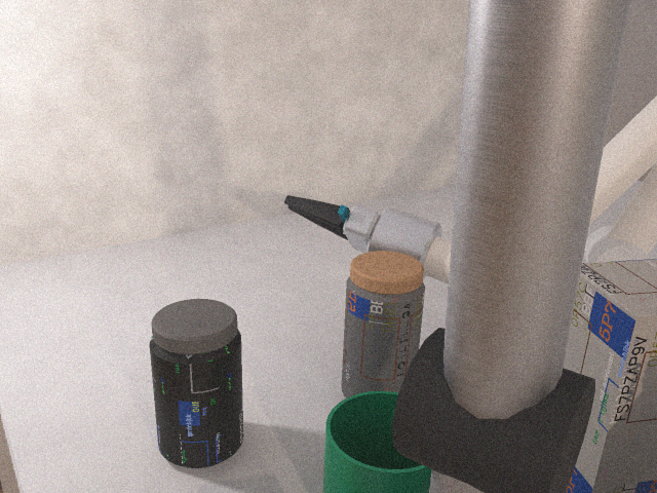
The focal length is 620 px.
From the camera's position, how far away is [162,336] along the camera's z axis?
1.505 feet

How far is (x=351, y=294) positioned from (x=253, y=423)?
14.7 centimetres

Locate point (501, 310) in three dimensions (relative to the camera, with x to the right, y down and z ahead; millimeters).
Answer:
(69, 25, 246)

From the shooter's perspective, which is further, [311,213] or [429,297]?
[429,297]

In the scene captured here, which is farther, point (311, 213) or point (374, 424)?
point (311, 213)

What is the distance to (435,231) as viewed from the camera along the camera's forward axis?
608 mm

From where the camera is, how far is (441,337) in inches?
12.09

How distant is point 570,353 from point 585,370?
0.019 metres

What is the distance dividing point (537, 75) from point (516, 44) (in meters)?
0.012

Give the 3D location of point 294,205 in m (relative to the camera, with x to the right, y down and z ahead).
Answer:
(-0.037, -0.043, 0.661)

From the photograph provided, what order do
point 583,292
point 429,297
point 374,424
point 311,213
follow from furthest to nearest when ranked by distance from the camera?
1. point 429,297
2. point 311,213
3. point 374,424
4. point 583,292

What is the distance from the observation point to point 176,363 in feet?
1.504

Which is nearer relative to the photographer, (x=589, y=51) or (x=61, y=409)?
(x=589, y=51)

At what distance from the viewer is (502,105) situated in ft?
0.698

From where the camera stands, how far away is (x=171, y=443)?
49.1cm

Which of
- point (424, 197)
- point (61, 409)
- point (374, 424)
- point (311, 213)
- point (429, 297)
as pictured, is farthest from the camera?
point (424, 197)

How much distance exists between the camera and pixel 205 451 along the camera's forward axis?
49.1 centimetres

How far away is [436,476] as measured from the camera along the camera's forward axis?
0.310 m

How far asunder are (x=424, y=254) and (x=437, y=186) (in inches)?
26.70

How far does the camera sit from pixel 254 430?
0.548m

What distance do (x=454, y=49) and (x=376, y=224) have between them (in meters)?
0.665

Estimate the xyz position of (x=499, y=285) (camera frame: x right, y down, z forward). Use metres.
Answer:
(0.066, 0.015, 0.241)

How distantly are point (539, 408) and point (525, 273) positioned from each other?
6.8 cm
